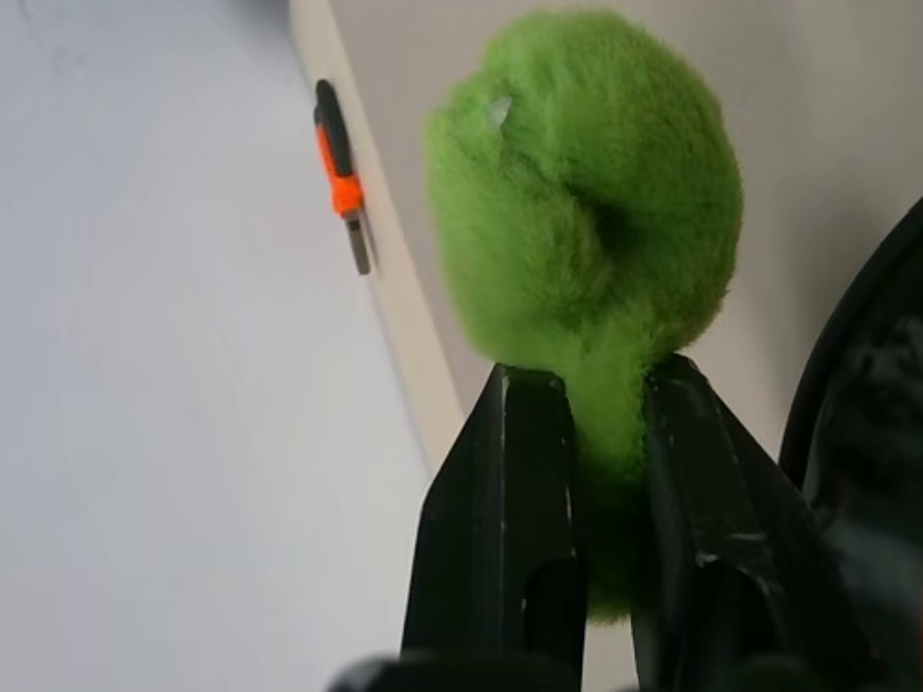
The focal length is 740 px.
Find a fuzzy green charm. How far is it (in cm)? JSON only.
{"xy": [587, 188], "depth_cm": 7.9}
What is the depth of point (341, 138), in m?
0.528
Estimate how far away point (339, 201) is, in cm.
53.2
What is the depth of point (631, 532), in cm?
7.7
